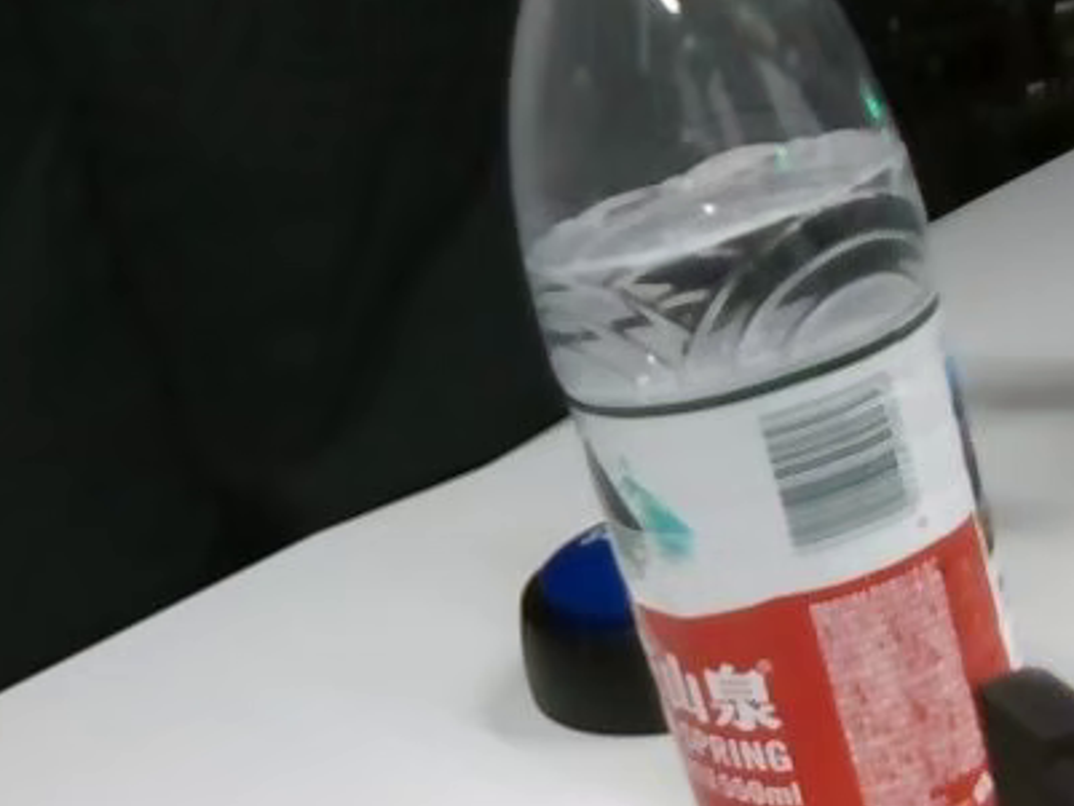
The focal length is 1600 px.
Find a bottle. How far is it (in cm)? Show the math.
Pixel: (721, 223)
Opposite edges: (575, 415), (940, 341)
Apparent span = √((940 − 575)² + (415 − 341)²) = 372 px
Physical span ≈ 5.9 cm
Depth = focal length × physical span / apparent span = 1600 × 5.9 / 372 = 25.4 cm
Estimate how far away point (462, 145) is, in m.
0.639
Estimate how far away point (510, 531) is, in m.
0.589
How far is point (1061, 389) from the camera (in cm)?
53.7
